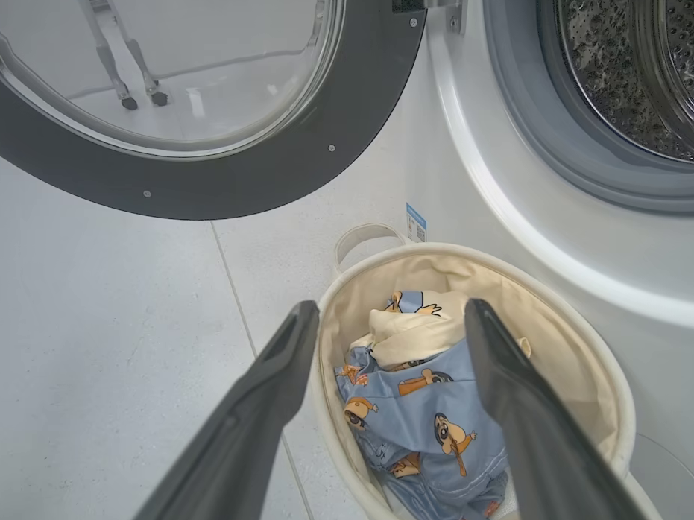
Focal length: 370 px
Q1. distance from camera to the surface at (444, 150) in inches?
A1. It's about 18.3in away.

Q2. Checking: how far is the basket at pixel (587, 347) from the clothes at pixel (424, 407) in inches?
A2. About 6.7in, straight-line.

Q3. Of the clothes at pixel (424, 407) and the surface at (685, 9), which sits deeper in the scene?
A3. It's the surface at (685, 9).

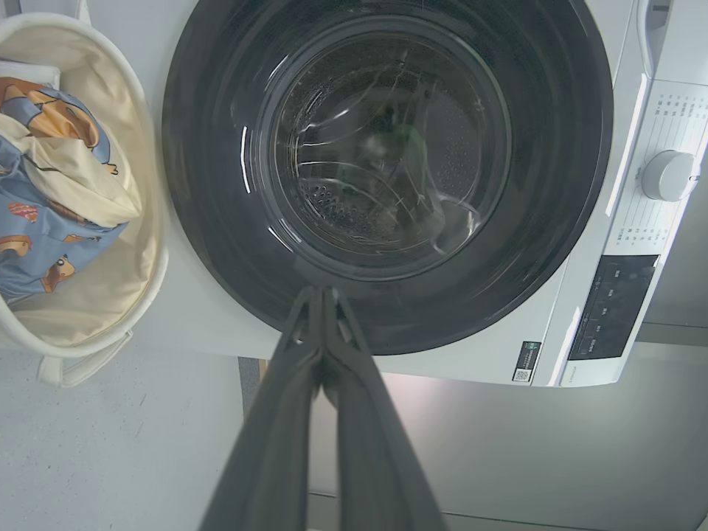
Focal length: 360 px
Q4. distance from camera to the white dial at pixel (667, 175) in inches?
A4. It's about 15.9in away.

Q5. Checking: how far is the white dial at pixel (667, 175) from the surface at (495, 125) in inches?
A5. About 7.8in, straight-line.

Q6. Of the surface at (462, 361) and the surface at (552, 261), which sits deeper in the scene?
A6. It's the surface at (462, 361).

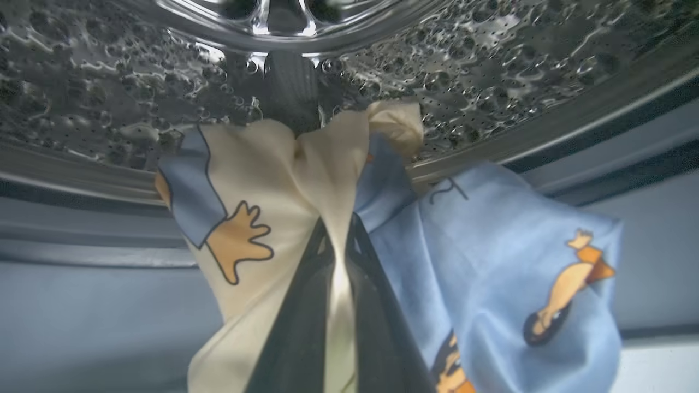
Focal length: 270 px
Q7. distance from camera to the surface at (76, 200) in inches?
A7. It's about 5.2in away.

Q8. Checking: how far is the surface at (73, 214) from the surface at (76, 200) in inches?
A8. About 0.3in, straight-line.

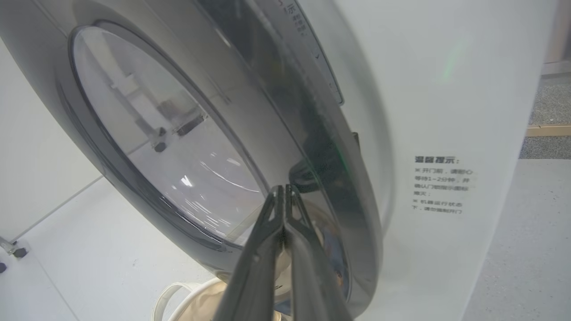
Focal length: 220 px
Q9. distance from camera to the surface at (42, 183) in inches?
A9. It's about 60.3in away.

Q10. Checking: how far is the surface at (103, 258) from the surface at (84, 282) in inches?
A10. About 4.5in, straight-line.

